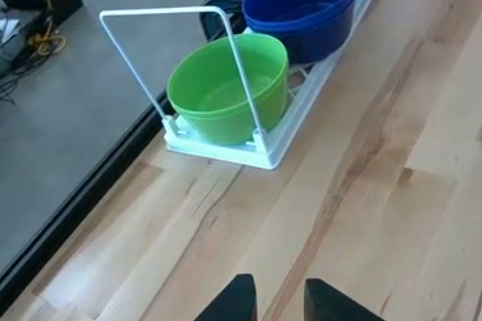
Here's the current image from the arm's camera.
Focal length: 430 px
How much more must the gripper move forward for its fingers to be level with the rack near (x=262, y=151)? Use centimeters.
29.6
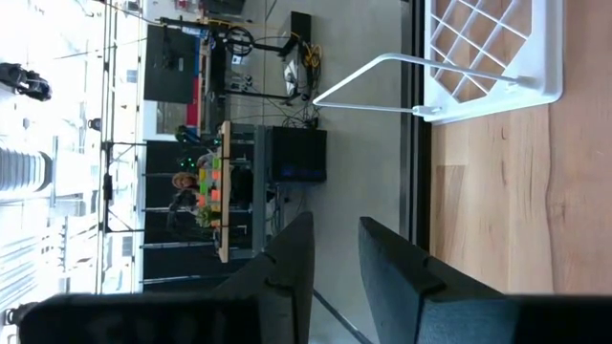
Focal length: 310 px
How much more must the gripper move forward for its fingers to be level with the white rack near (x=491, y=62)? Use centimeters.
19.7
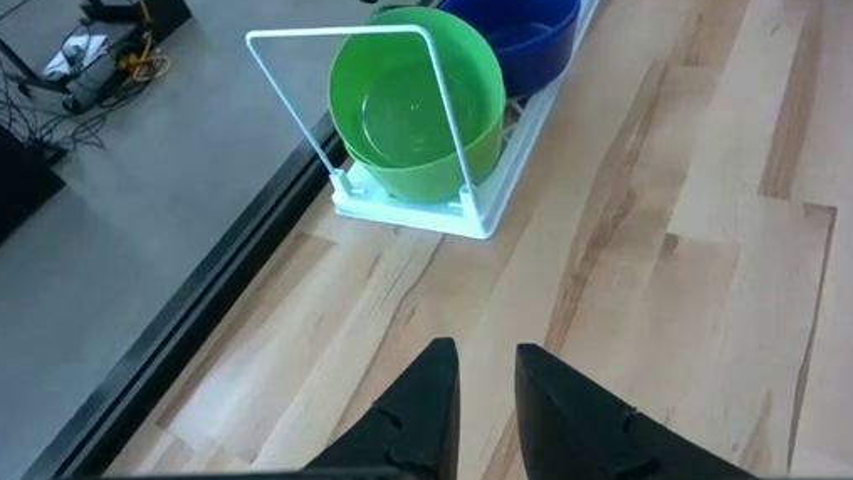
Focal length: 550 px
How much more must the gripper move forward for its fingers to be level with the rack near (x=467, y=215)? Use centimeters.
26.8
